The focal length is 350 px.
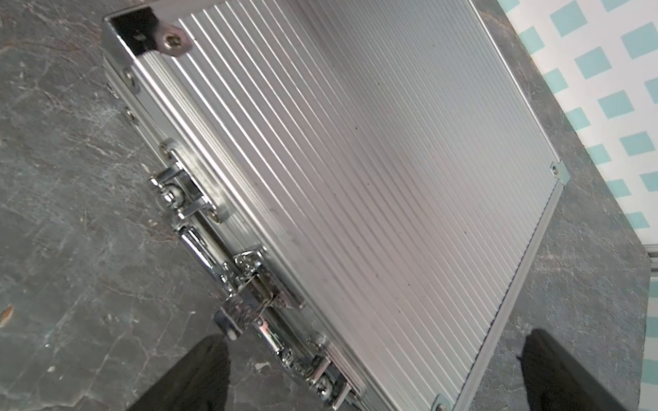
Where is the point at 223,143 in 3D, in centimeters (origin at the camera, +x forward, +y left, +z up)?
(13.3, 3.9, 2.2)

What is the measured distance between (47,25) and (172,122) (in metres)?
0.09

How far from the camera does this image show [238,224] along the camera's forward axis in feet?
0.46

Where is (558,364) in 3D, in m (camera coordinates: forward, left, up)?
(0.077, -0.053, -0.034)

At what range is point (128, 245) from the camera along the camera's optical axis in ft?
0.55

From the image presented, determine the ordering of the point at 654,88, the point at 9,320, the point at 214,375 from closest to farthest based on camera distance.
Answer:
the point at 214,375 → the point at 9,320 → the point at 654,88

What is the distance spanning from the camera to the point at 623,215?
16.88 inches

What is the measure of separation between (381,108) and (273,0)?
68 mm

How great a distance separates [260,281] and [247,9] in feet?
0.35

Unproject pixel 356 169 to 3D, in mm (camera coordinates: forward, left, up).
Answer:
(160, -13, 16)

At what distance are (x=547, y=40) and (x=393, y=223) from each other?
0.39m

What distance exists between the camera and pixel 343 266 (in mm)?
151

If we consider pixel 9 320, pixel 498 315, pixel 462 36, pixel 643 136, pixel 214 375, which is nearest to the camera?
pixel 214 375

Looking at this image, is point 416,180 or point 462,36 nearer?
point 416,180

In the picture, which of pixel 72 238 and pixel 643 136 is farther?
pixel 643 136

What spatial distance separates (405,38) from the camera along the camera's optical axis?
18.7 cm

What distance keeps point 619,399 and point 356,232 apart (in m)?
0.40

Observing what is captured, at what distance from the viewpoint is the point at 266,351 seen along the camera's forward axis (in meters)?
0.19

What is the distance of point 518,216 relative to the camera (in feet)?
0.70

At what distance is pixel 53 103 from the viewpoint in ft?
0.53

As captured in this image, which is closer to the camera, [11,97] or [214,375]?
[214,375]

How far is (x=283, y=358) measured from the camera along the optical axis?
179mm

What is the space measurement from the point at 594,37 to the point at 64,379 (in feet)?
1.71
